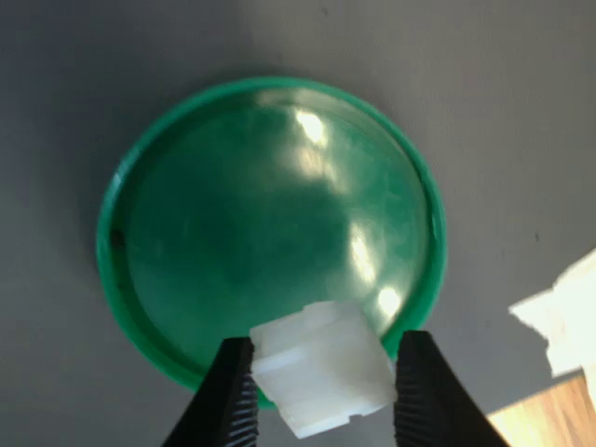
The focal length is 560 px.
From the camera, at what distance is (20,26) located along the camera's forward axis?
4.78 inches

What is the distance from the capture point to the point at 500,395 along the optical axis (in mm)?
183

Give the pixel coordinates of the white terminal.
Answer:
(321, 368)

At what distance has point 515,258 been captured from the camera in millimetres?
169

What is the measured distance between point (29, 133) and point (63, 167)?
0.033 ft

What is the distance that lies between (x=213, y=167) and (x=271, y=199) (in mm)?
17

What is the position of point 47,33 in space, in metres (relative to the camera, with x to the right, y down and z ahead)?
(-0.054, -0.041, 0.123)

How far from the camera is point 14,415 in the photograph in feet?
0.499

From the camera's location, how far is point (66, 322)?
14.5 centimetres

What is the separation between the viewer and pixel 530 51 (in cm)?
14.9

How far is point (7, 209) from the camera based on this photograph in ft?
0.437

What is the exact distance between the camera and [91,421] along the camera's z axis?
15.8cm

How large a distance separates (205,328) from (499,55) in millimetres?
106

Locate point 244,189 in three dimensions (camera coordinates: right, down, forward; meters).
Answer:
(-0.014, -0.009, 0.142)
